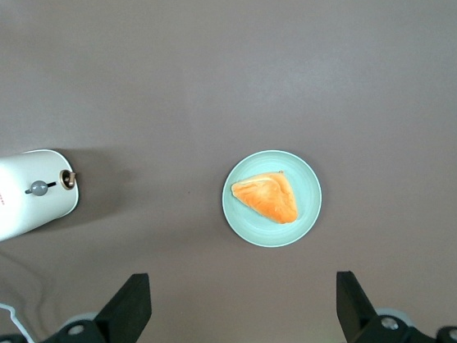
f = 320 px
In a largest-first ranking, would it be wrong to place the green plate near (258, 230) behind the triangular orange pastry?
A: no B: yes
B: yes
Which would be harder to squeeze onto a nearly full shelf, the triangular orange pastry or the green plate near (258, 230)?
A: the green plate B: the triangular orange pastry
A: the green plate
